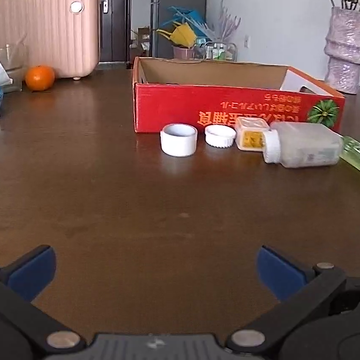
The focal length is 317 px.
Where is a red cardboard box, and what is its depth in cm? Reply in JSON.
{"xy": [227, 107], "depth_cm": 42.0}
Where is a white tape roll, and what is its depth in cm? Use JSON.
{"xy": [178, 139], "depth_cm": 36.8}
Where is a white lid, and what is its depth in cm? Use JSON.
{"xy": [220, 136], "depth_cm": 40.2}
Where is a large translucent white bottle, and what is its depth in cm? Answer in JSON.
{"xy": [302, 150], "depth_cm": 34.3}
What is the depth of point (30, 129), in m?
0.44
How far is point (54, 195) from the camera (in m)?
0.30
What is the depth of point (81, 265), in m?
0.22
